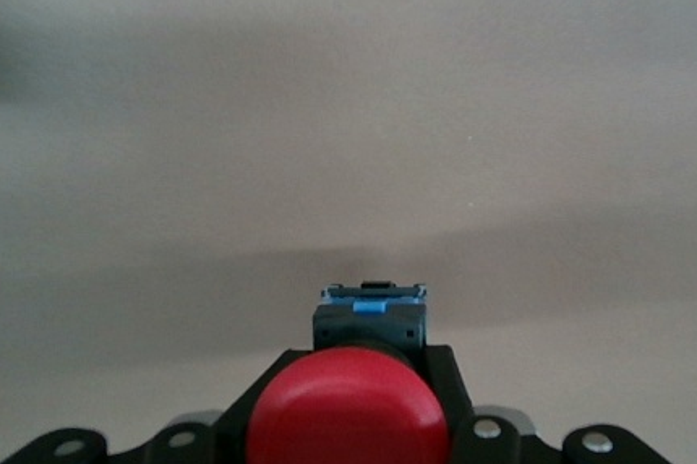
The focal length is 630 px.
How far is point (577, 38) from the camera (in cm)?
21.0
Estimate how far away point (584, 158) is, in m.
0.22
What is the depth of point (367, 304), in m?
0.15
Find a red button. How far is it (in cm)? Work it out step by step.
Pixel: (347, 445)
Opposite edges: (247, 436), (448, 436)
Size in the image = 448 - 247 = 201 px
Physical size ≈ 3.8 cm
Distance from the camera = focal length · physical size / size in the image = 630 · 3.8 / 201 = 11.9 cm
